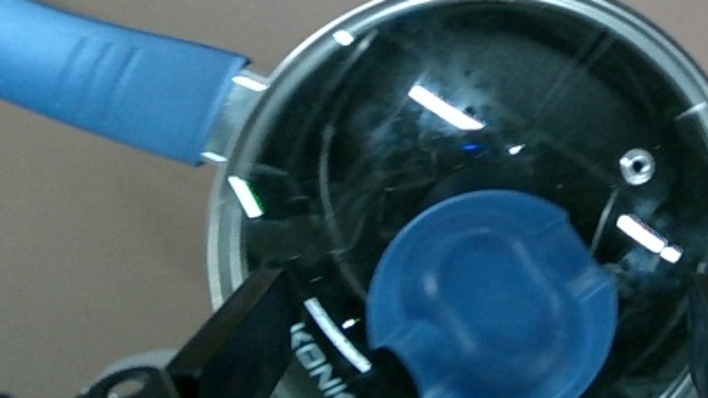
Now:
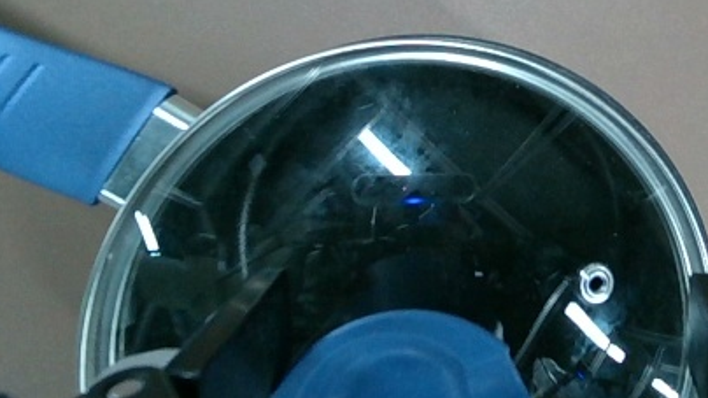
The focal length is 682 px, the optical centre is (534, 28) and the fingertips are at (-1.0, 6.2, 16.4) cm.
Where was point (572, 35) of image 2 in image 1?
out of view
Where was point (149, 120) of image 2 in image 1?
[232, 86]
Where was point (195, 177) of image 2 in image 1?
[278, 132]
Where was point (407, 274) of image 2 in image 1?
[473, 181]
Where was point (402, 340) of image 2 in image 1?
[476, 217]
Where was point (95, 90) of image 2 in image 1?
[185, 66]
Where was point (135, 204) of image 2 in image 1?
[233, 162]
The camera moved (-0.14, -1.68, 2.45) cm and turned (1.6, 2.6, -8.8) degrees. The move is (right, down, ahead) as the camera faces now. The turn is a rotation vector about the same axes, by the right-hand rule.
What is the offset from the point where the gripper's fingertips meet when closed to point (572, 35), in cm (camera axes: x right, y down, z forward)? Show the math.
Match in image 1: out of view, so can't triangulate
Estimated depth ≈ 27.7 cm
Right of the camera = (x − centre x) × depth ÷ focal length = (572 − 534) × 27.7 ÷ 682 = 1.5 cm
Down from the camera = (y − centre y) × depth ÷ focal length = (35 − 28) × 27.7 ÷ 682 = 0.3 cm
From the fingertips = (right, down, depth) − fingertips = (1.5, 0.3, 27.7) − (-1.0, 6.2, 16.4) = (2.5, -5.9, 11.3) cm
Between the fingers? no
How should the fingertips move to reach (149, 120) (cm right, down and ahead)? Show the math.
Match in image 1: (232, 86)
Lens distortion: small
Without the rotation = (232, 86) rotated by (-1.6, -2.6, 8.8) degrees = (187, 56)
Disparity in y = 56 − 120 = -64 px
Pixels from centre = 56 − 28 = 28 px
Depth = (focal length × move down − pixels from centre × move ahead) ÷ disparity = (682 × (-1.68) − 28 × 2.45) ÷ (-64) = (-1145.76 − 68.6) ÷ (-64) = -1214.36 ÷ (-64) = 19.0 cm
Right of the camera = (x − centre x) × depth ÷ focal length = (149 − 534) × 19.0 ÷ 682 = -10.7 cm
Down from the camera = (y − centre y) × depth ÷ focal length = (120 − 28) × 19.0 ÷ 682 = 2.6 cm
From the fingertips = (right, down, depth) − fingertips = (-10.7, 2.6, 19.0) − (-1.0, 6.2, 16.4) = (-9.7, -3.6, 2.6) cm
Between the fingers? no
